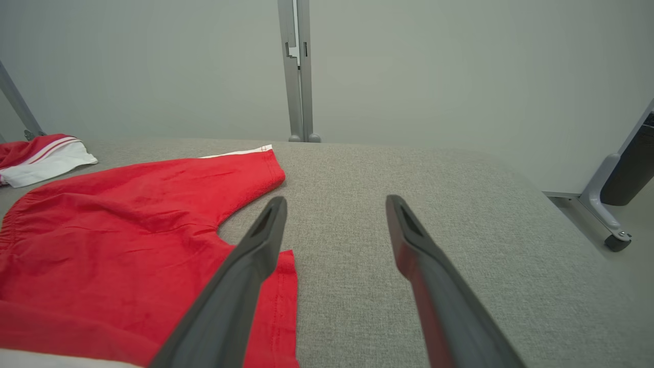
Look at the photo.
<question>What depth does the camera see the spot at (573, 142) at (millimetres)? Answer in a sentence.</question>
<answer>From the lens, the spot at (573, 142) is about 703mm away.</answer>
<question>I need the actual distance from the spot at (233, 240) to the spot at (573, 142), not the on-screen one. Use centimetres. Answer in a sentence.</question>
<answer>The spot at (233, 240) and the spot at (573, 142) are 93.3cm apart.</answer>
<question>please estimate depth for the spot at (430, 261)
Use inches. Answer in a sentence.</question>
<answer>The estimated depth of the spot at (430, 261) from the camera is 2.9in.</answer>
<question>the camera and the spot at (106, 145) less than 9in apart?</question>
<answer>No</answer>
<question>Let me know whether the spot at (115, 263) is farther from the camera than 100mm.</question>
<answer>Yes</answer>
